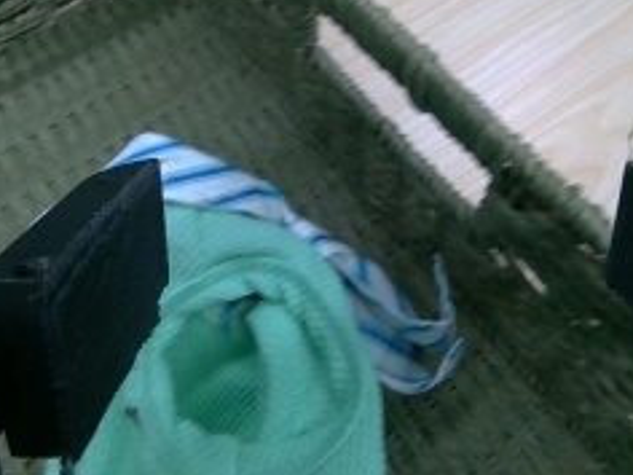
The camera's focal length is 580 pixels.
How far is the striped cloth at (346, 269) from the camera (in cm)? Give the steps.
Actual span ≈ 12.7 cm
Edges: (194, 147), (458, 358)
Span in pixels = sqrt((458 - 194)^2 + (358 - 147)^2) = 338 px
Distance from the camera = focal length * actual span / span in pixels = 580 * 12.7 / 338 = 21.8 cm
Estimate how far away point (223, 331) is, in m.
0.197
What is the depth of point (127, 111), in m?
0.276
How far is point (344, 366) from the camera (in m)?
0.177
